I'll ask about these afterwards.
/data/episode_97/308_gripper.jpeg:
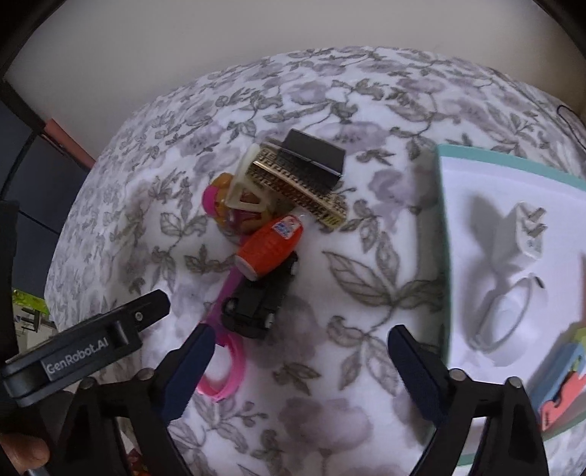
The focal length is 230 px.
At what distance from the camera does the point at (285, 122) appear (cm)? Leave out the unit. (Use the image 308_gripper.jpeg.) 25.5
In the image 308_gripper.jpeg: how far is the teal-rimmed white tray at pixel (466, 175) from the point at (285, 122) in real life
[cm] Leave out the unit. 20.4
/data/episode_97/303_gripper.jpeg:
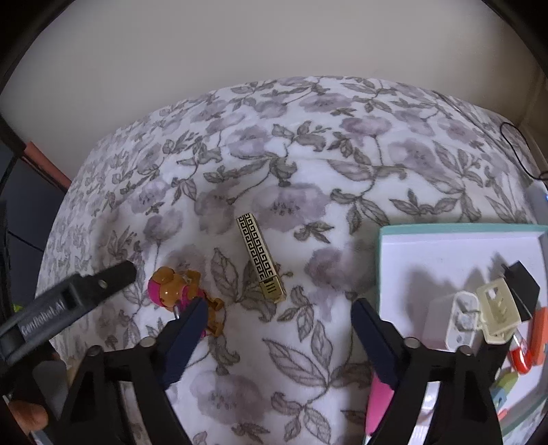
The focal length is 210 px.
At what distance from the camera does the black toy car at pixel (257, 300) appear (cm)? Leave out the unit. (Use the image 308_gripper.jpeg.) 14.2
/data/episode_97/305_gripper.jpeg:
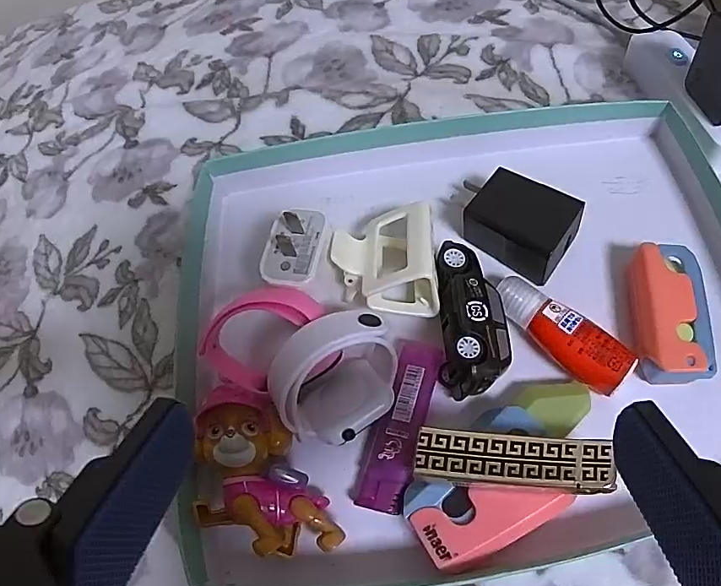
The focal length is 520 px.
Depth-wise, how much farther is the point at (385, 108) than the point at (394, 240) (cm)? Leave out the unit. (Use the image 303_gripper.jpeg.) 6.9
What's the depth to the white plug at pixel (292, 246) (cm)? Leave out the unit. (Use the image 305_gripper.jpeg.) 23.3
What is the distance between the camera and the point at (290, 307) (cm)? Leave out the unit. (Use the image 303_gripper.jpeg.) 16.8
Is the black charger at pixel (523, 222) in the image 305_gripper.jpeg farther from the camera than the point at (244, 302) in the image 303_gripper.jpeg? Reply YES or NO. YES
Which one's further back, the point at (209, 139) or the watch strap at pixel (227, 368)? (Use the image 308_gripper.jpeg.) point at (209, 139)
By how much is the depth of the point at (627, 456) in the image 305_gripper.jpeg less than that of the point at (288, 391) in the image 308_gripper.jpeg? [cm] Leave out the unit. 4.3
